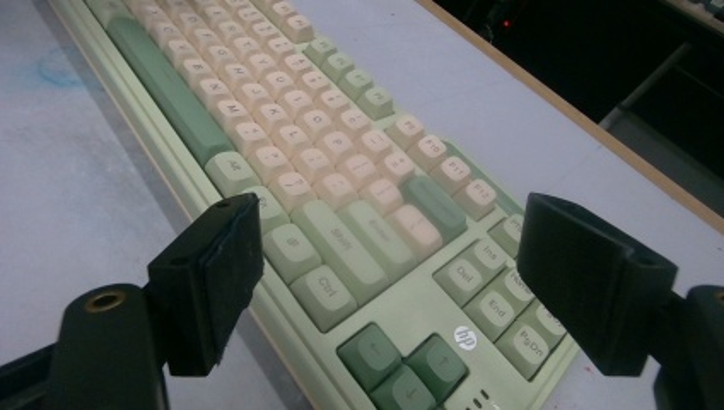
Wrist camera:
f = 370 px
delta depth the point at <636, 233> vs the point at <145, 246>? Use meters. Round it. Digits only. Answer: 0.14
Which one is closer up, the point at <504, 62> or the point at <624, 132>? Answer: point at <504, 62>
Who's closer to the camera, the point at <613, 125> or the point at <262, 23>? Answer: point at <262, 23>
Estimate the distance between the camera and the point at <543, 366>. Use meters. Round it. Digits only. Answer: 0.16
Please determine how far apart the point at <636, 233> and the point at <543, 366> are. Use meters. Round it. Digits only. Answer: 0.21
